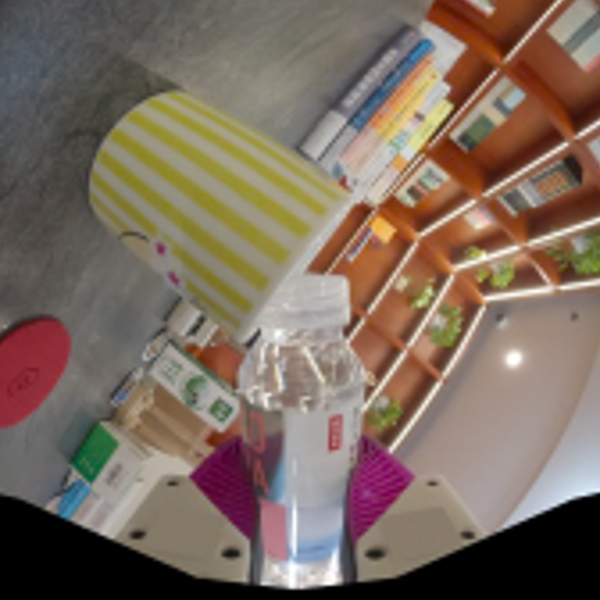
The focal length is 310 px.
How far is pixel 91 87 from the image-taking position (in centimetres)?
6.7

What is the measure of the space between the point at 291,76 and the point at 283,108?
0.036 meters

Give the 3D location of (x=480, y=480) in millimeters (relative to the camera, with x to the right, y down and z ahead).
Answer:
(1152, 1140, 1476)

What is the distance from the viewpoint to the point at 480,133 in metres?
1.291

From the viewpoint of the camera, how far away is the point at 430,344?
252.0 centimetres

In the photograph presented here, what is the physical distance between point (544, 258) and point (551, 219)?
0.303 meters

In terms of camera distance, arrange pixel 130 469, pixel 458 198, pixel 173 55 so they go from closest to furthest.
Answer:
pixel 173 55, pixel 130 469, pixel 458 198

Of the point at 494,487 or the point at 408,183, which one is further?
the point at 408,183

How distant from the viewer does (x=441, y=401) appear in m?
2.331

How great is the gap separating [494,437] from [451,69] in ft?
7.313

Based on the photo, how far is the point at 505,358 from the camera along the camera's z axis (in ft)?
6.595

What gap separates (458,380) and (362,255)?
4.469 ft

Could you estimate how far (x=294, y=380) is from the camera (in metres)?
0.094

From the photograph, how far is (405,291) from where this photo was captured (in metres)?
2.479

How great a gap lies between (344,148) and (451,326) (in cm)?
235.6

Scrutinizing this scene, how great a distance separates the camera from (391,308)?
8.286 feet

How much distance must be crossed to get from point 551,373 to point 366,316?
146.1 centimetres

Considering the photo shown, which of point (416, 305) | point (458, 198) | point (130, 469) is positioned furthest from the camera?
point (416, 305)

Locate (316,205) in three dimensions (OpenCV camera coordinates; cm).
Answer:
(0.5, -3.1, 9.8)

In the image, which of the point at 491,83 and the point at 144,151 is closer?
the point at 144,151

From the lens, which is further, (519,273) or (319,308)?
(519,273)

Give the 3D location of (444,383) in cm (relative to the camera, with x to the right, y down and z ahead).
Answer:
(121.3, 69.8, 235.2)

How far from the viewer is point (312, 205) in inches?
3.83
